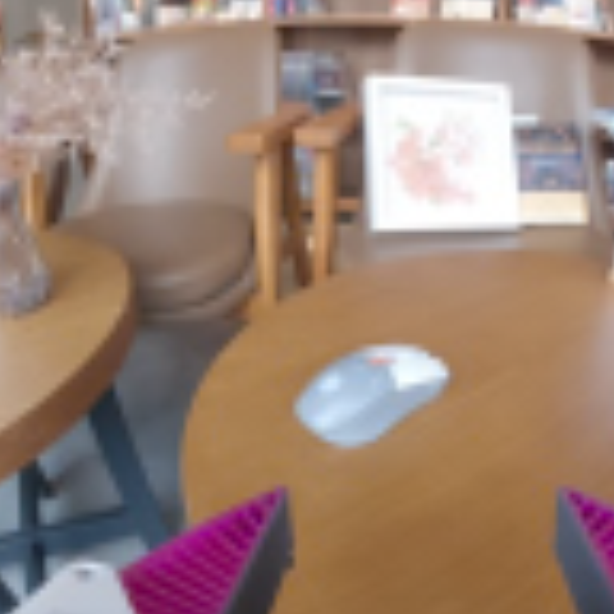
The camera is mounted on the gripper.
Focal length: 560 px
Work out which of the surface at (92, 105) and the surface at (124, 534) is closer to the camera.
surface at (92, 105)
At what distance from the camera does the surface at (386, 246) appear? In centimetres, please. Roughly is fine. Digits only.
93
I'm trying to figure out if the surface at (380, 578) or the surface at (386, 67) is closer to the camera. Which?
surface at (380, 578)
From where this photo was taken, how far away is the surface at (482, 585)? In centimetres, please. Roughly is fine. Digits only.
28
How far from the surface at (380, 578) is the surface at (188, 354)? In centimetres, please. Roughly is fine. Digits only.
127
